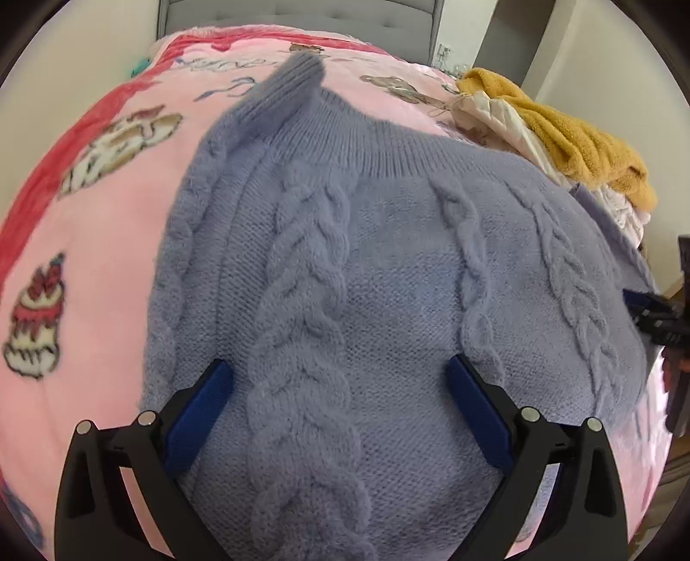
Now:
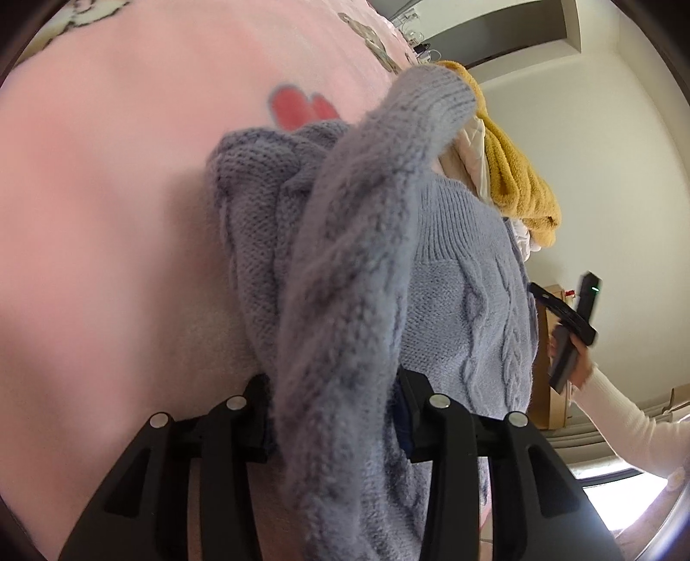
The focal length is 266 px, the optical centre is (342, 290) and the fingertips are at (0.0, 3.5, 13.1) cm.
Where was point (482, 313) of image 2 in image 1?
[469, 216]
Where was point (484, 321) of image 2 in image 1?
[475, 225]
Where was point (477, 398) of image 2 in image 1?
[481, 331]
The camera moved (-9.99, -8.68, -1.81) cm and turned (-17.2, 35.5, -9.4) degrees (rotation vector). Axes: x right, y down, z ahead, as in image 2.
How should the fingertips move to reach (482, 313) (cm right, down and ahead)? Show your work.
Match in image 1: (469, 216)
Lens distortion: large, but it mostly cancels out here
Corrected for the turn = (469, 216) rotated by (17.2, -35.5, 9.4) degrees = (316, 141)
Shift in y = 141 − 313 = -172 px
Pixels from centre = 141 − 290 = -149 px
Depth = (focal length × move down − pixels from centre × move ahead) / shift = (266 × (-8.68) − (-149) × (-1.81)) / (-172) = (-2308.88 − 269.69) / (-172) = -2578.57 / (-172) = 15.0 cm
Right of the camera ≈ 8.8 cm
Down from the camera ≈ 1.4 cm
From the fingertips = (right, down, depth) − fingertips = (8.8, 1.4, 15.0) − (0.0, 3.5, 13.1) = (8.8, -2.1, 1.9) cm
Between the fingers? no
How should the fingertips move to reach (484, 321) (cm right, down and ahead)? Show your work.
Match in image 1: (475, 225)
Lens distortion: large, but it mostly cancels out here
Corrected for the turn = (475, 225) rotated by (17.2, -35.5, 9.4) degrees = (320, 152)
Shift in y = 152 − 321 = -169 px
Pixels from centre = 152 − 290 = -138 px
Depth = (focal length × move down − pixels from centre × move ahead) / shift = (266 × (-8.68) − (-138) × (-1.81)) / (-169) = (-2308.88 − 249.78) / (-169) = -2558.66 / (-169) = 15.1 cm
Right of the camera ≈ 9.0 cm
Down from the camera ≈ 1.9 cm
From the fingertips = (right, down, depth) − fingertips = (9.0, 1.9, 15.1) − (0.0, 3.5, 13.1) = (9.0, -1.6, 2.0) cm
Between the fingers? no
